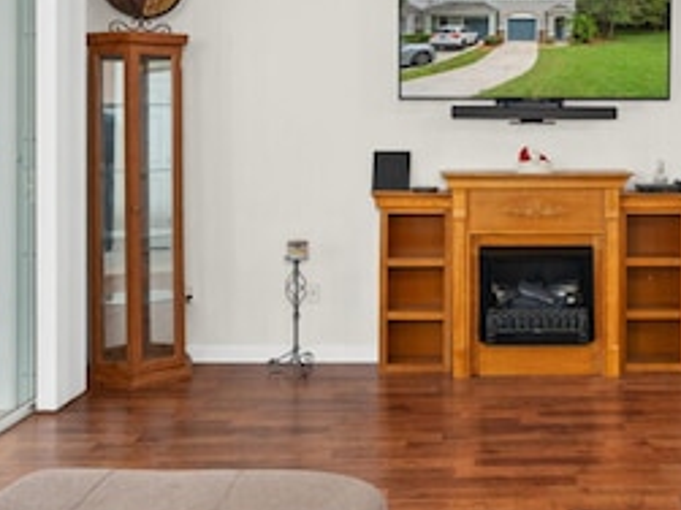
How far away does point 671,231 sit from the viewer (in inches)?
199

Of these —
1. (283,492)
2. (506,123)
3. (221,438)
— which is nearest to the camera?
(283,492)

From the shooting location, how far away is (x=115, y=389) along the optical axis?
512 cm

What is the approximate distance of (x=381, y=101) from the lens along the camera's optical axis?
5.27 metres

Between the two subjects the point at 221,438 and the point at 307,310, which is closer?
the point at 221,438

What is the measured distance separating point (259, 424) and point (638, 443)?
155cm

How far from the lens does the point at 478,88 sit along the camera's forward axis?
5.15 m

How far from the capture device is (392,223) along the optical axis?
17.3 ft

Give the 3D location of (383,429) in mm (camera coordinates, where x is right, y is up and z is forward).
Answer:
(190, -694, 4236)

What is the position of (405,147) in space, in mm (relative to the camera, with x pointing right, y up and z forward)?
(340, 555, 5284)

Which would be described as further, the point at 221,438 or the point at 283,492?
the point at 221,438

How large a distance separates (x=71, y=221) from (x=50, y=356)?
59 centimetres

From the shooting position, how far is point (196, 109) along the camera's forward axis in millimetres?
5398

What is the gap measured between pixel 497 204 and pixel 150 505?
9.62ft

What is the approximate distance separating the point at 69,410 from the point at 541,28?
281cm

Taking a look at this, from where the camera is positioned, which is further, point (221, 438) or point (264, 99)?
point (264, 99)

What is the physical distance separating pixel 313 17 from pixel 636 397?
8.15ft

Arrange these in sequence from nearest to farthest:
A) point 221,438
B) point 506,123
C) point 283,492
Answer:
point 283,492 < point 221,438 < point 506,123

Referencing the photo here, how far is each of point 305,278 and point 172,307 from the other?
66 cm

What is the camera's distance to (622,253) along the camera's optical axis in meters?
4.89

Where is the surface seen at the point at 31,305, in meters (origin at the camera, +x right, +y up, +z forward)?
(-1.29, -0.19, 4.79)

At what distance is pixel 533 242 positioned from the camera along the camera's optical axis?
4947 millimetres

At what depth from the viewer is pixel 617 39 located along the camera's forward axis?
4.97 meters
